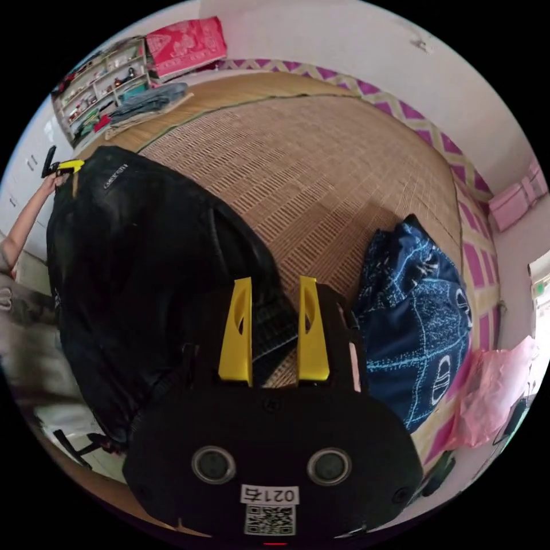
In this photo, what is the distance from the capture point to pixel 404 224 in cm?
25.4

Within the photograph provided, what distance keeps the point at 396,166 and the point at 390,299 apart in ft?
1.905

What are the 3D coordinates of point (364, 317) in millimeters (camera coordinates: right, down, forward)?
(123, 53, 211)

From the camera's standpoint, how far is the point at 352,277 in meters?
0.265

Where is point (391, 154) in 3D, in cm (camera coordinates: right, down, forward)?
(46.9, -51.5, 45.6)

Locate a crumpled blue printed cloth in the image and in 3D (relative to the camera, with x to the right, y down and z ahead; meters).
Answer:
(412, 321), at (0.198, 0.059, 0.188)

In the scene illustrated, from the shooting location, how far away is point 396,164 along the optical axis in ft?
1.422

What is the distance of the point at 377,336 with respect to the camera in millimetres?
193

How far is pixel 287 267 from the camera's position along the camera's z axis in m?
0.252

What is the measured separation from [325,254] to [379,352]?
175 mm

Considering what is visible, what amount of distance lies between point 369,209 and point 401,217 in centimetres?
10.4

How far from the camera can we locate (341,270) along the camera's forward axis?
0.874 feet

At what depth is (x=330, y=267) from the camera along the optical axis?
0.265m

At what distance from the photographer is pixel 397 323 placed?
0.194 meters

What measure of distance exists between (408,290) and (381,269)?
5.6 centimetres
